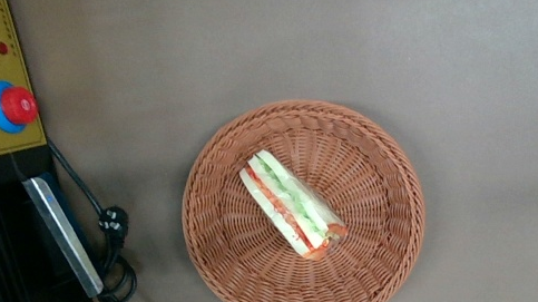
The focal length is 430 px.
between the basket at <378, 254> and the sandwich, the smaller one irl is the sandwich.
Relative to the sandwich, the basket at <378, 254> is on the right in the image.
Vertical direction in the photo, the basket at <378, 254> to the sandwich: up.
